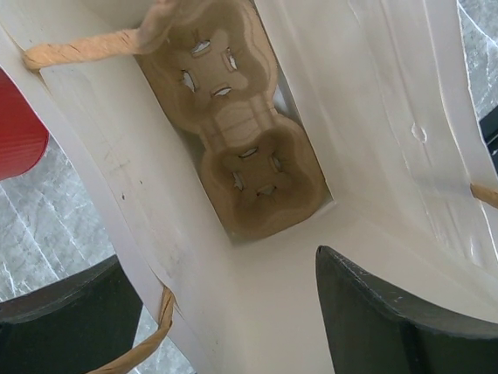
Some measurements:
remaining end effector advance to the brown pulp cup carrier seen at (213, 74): 21 centimeters
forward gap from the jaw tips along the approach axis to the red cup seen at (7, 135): 14 centimeters
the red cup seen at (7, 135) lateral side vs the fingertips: Left
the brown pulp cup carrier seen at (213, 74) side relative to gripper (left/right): Left
